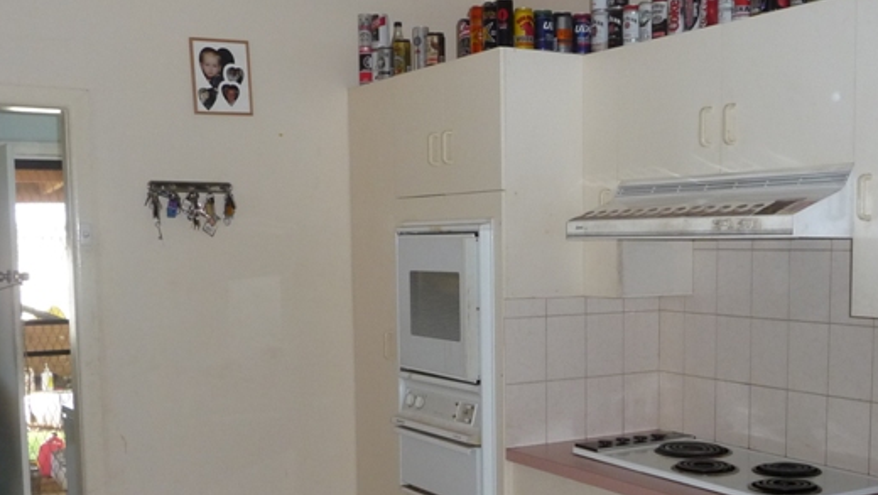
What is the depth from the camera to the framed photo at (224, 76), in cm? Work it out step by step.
Opposite edges: (221, 39), (221, 114)
Real size parallel to the image plane ≈ 26.2 cm
Size in the image = 114 - 39 = 75 px
Focal length ≈ 1090 px
Distance from the camera = focal length × real size / size in the image = 1090 × 26.2 / 75 = 380.8 cm
